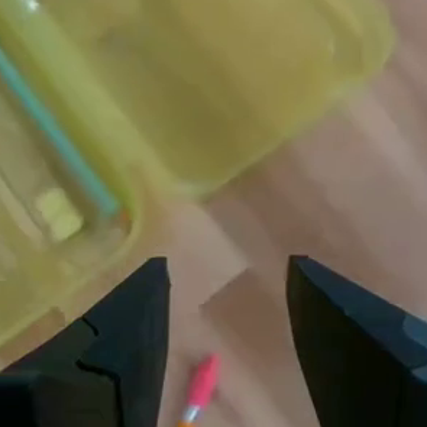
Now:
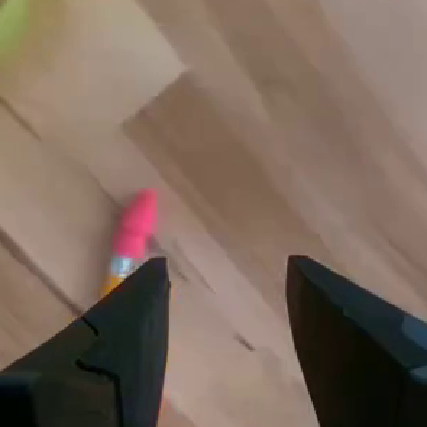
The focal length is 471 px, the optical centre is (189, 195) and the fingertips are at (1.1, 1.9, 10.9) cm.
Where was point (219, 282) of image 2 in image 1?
out of view
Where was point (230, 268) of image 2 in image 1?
[274, 412]
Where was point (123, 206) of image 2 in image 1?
[196, 365]
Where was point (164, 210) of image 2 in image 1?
[224, 368]
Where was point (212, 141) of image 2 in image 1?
[265, 318]
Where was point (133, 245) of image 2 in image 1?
[201, 395]
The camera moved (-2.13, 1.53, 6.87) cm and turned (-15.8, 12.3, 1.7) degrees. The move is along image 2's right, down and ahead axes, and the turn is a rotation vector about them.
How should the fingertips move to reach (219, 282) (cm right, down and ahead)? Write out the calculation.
Same point in image 1: out of view, so can't triangulate
Depth ~ 18.4 cm
Right of the camera = (x - centre x) * depth / focal length = (219 - 189) * 18.4 / 471 = 1.2 cm
Down from the camera = (y - centre y) * depth / focal length = (282 - 195) * 18.4 / 471 = 3.4 cm
Offset = (right, down, depth) - fingertips = (1.2, 3.4, 18.4) - (1.1, 1.9, 10.9) = (0.1, 1.5, 7.5) cm
Would the fingertips close on that exact spot? no
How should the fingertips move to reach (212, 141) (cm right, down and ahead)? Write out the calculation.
Same point in image 1: (265, 318)
Lens distortion: small
Corrected for the turn = (265, 318) rotated by (15.8, -12.3, -1.7) degrees = (163, 184)
Parallax in x = 163 - 212 = -49 px
Pixels from centre = 163 - 189 = -26 px
Depth = (focal length * move right - pixels from centre * move ahead) / parallax = (471 * (-2.13) - (-26) * 6.87) / (-49) = (-1003.23 - (-178.62)) / (-49) = -824.61 / (-49) = 16.8 cm
Right of the camera = (x - centre x) * depth / focal length = (212 - 189) * 16.8 / 471 = 0.8 cm
Down from the camera = (y - centre y) * depth / focal length = (141 - 195) * 16.8 / 471 = -1.9 cm
Offset = (right, down, depth) - fingertips = (0.8, -1.9, 16.8) - (1.1, 1.9, 10.9) = (-0.3, -3.8, 5.9) cm
Would the fingertips close on that exact spot? no
